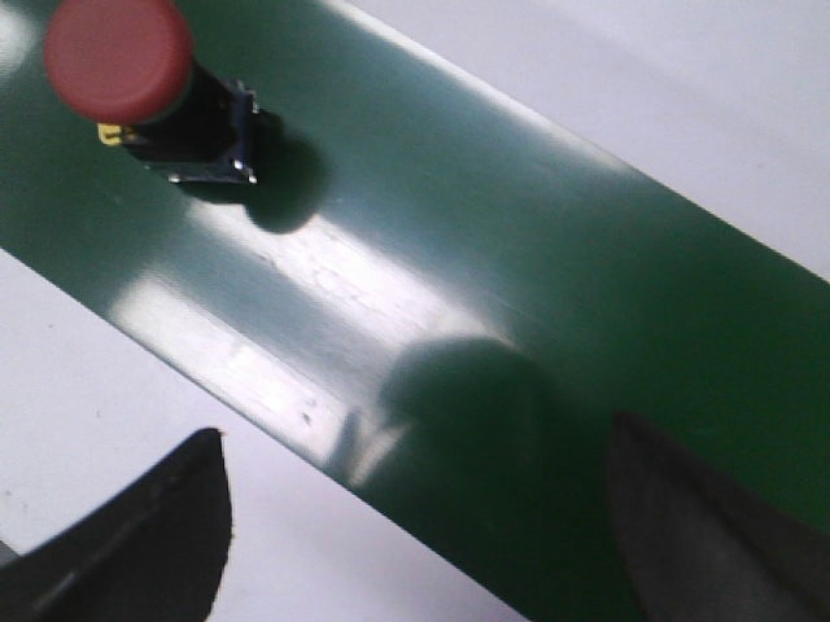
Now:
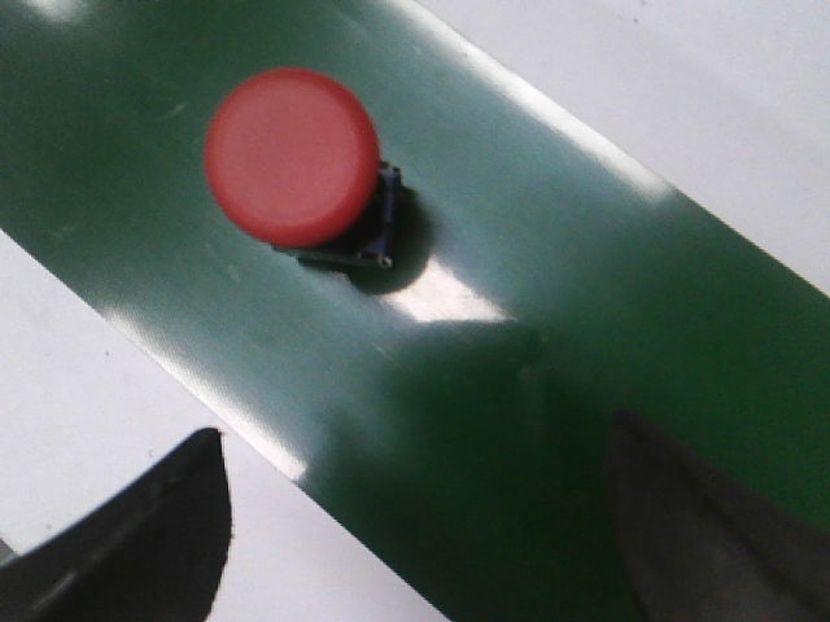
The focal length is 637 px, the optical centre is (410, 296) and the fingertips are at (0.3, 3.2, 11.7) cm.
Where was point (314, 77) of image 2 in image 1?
out of view
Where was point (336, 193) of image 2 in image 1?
[152, 76]
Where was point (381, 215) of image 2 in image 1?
[228, 120]
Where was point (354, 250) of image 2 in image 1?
[212, 157]
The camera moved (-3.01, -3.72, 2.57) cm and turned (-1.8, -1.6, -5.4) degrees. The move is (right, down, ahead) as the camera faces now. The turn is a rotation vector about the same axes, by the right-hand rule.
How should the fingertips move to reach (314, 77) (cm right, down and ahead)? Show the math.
Same point in image 1: out of view, so can't triangulate
Depth ≈ 11.1 cm
Right of the camera = (x - centre x) × depth / focal length = (314 - 410) × 11.1 / 637 = -1.7 cm
Down from the camera = (y - centre y) × depth / focal length = (77 - 296) × 11.1 / 637 = -3.8 cm
Offset = (right, down, depth) - fingertips = (-1.7, -3.8, 11.1) - (0.3, 3.2, 11.7) = (-2.0, -7.0, -0.6) cm
Between the fingers? no
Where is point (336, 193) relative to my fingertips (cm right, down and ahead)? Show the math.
Same point in image 1: (152, 76)
Lens distortion: small
Without the rotation = (152, 76) rotated by (1.8, 1.6, 5.4) degrees = (192, 33)
Shift in y = 33 - 193 = -160 px
Pixels from centre = 33 - 296 = -263 px
Depth = (focal length × move down - pixels from centre × move ahead) / shift = (637 × (-3.72) - (-263) × 2.57) / (-160) = (-2369.64 - (-675.91)) / (-160) = -1693.73 / (-160) = 10.6 cm
Right of the camera = (x - centre x) × depth / focal length = (336 - 410) × 10.6 / 637 = -1.2 cm
Down from the camera = (y - centre y) × depth / focal length = (193 - 296) × 10.6 / 637 = -1.7 cm
Offset = (right, down, depth) - fingertips = (-1.2, -1.7, 10.6) - (0.3, 3.2, 11.7) = (-1.5, -4.9, -1.1) cm
Between the fingers? no
